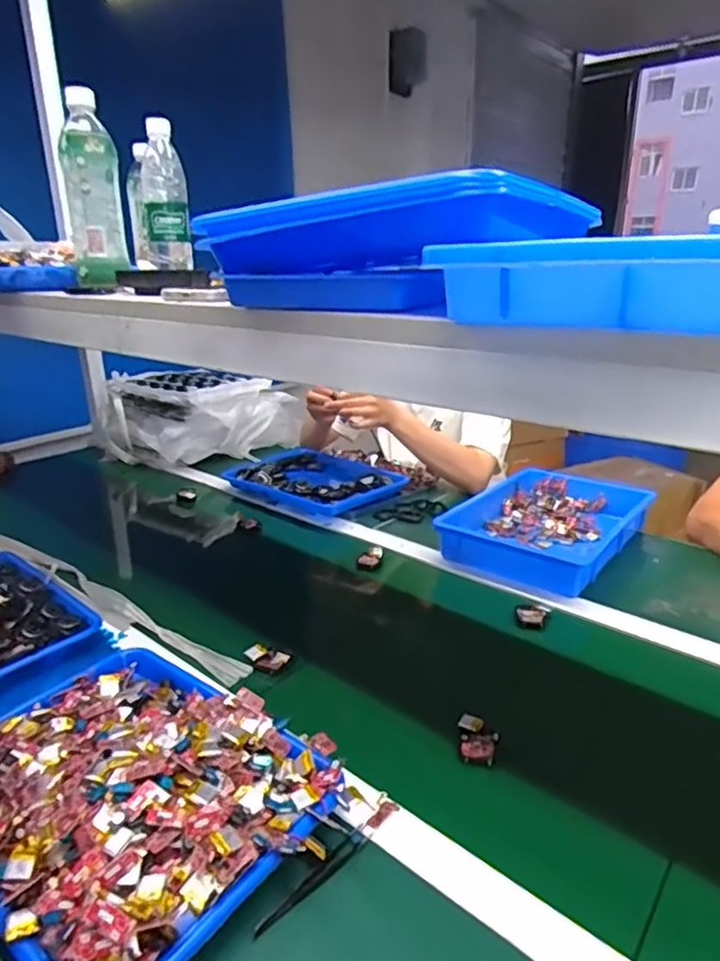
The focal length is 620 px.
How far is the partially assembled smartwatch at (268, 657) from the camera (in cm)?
75.2
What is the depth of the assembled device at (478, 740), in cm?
61.7
